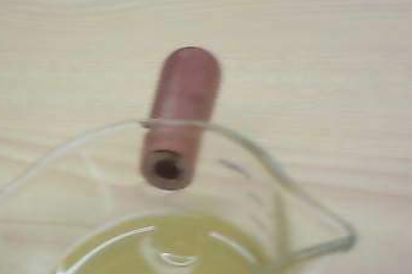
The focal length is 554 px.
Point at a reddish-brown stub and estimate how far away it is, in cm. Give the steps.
Pixel: (180, 113)
Opposite edges: (151, 109), (204, 124)
Span in pixels = √((204 − 151)² + (124 − 109)²) = 55 px
Real span ≈ 1.5 cm
Depth = focal length × real span / span in pixels = 554 × 1.5 / 55 = 15.1 cm
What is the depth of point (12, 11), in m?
0.323
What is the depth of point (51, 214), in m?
0.191
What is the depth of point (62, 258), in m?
0.175
